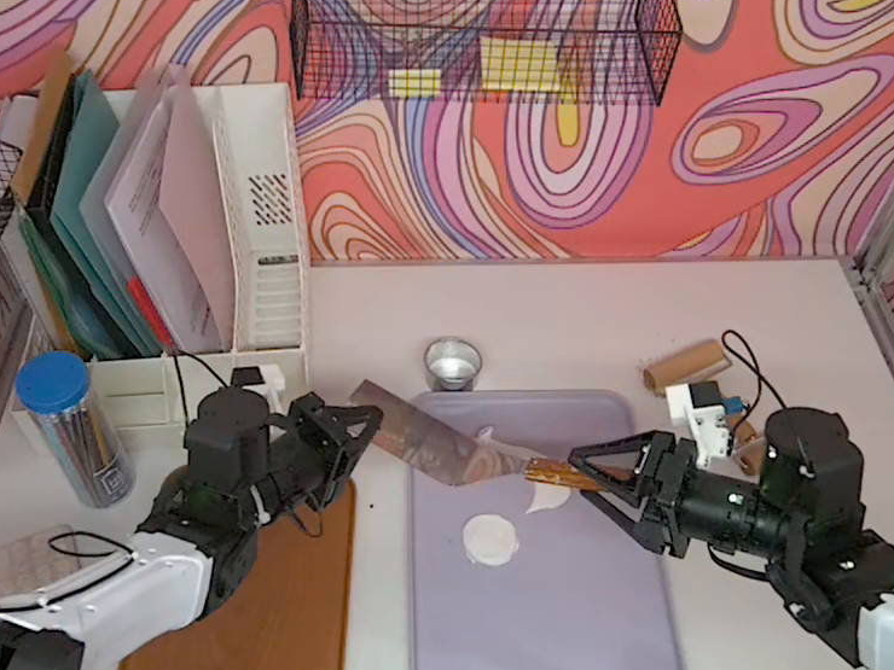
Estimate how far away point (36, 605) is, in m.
0.513
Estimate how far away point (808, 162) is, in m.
1.140
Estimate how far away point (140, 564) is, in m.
0.599
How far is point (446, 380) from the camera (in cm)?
109.8
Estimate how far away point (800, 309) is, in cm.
119.1
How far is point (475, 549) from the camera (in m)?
0.953
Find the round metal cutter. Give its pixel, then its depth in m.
(451, 361), 1.113 m
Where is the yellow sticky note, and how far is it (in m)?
(506, 63), 0.917 m
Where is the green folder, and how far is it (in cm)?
(111, 326), 97.4 cm
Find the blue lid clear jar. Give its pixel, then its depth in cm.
(80, 436), 89.3 cm
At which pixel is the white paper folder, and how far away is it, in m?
(166, 208), 0.859 m
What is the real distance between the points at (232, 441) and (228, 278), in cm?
44.3
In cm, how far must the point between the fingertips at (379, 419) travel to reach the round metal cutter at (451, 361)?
25.9
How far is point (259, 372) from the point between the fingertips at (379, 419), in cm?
12.6
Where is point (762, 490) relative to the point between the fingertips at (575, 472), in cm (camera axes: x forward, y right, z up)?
-11.6, 12.0, 0.2
